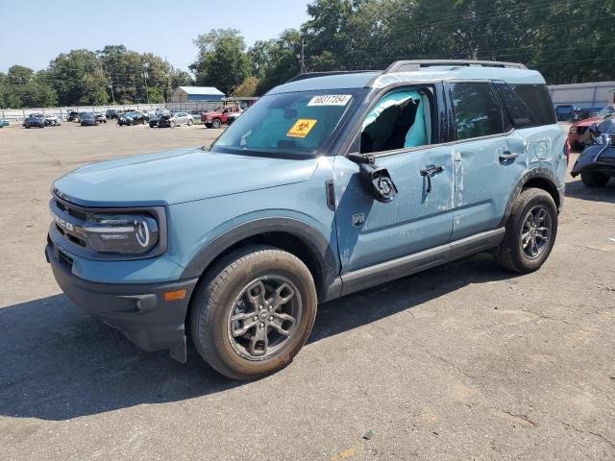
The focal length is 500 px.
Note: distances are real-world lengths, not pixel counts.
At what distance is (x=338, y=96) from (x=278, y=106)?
636 mm

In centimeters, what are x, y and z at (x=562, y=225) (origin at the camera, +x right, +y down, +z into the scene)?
(348, -7, 684)

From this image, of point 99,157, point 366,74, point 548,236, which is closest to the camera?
point 366,74

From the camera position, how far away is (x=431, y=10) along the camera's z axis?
66062mm

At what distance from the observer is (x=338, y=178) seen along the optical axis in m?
3.30

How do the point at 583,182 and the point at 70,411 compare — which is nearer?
the point at 70,411

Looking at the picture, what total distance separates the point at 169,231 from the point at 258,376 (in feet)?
3.63

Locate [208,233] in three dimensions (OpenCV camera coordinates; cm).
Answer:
(-55, 2, 279)

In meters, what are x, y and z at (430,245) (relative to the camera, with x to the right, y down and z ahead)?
(0.96, 0.12, 3.93)

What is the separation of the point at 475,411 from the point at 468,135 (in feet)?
7.51

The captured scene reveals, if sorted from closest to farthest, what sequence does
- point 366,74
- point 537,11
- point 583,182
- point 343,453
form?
point 343,453, point 366,74, point 583,182, point 537,11

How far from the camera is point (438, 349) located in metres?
3.49

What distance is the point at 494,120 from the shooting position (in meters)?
4.39

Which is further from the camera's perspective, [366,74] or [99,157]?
[99,157]

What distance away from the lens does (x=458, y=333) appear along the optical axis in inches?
146

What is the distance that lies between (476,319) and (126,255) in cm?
268

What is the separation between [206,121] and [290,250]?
41450mm

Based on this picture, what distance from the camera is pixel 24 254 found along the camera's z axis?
5.97 meters

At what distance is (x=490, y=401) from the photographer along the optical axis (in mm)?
2857

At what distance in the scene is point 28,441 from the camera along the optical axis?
8.47 ft

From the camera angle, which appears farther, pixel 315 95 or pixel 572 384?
pixel 315 95

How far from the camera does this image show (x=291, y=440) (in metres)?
2.57

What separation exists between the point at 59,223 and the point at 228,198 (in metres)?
1.15
